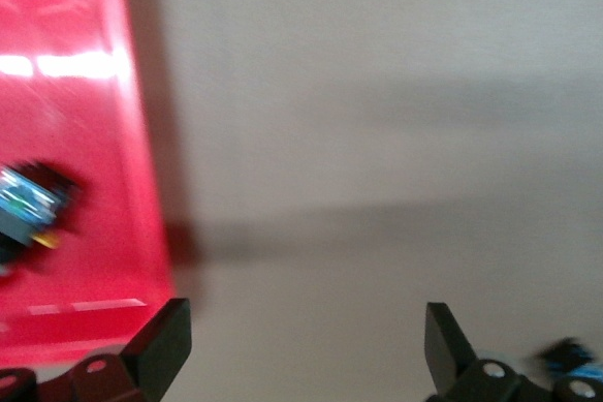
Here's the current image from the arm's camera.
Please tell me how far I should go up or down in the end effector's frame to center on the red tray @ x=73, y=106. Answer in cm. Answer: Shift 9.7 centimeters up.
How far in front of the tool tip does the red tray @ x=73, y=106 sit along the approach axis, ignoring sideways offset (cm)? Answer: Estimated 9.7 centimeters.
